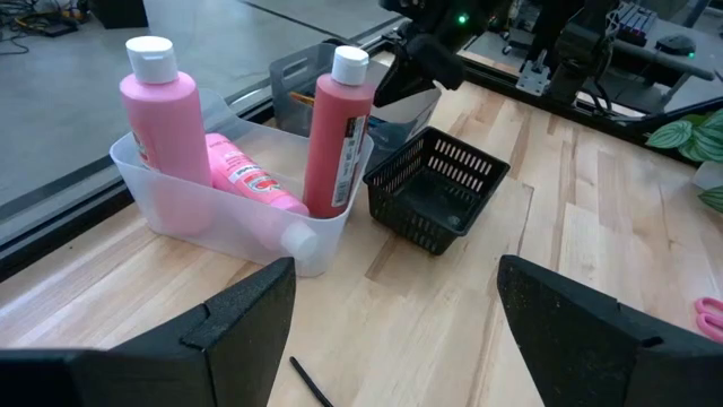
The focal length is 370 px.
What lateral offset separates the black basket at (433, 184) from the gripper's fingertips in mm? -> 72 millimeters to the right
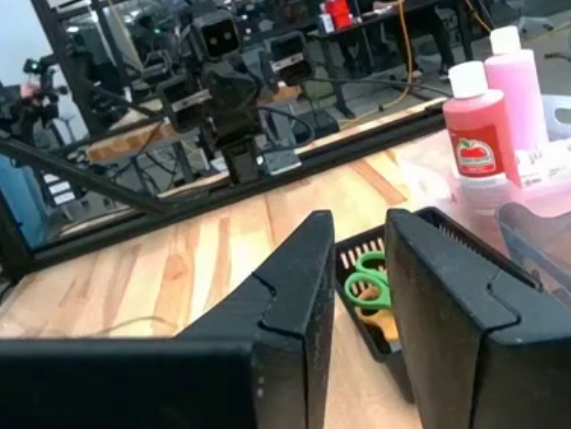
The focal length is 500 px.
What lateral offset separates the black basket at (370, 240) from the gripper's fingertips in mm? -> 31 millimeters to the right
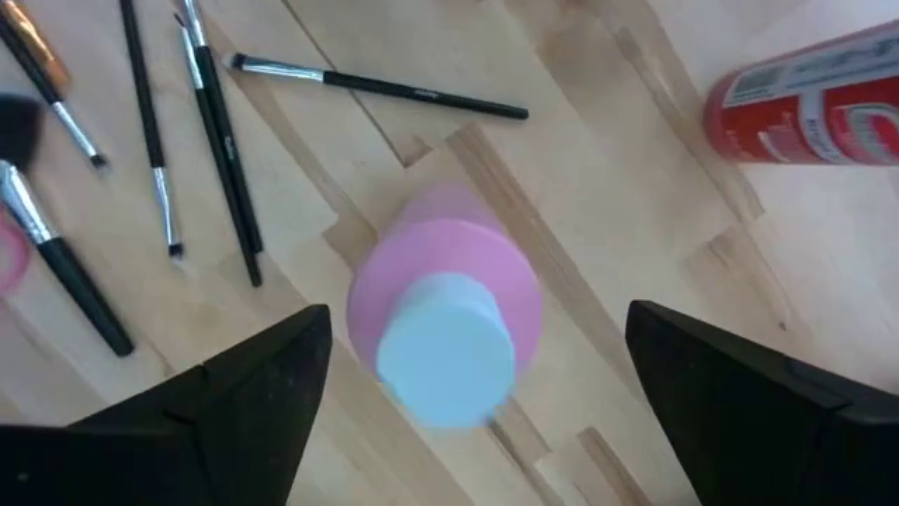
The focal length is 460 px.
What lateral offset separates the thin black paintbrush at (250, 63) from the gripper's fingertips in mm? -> 109 millimeters to the left
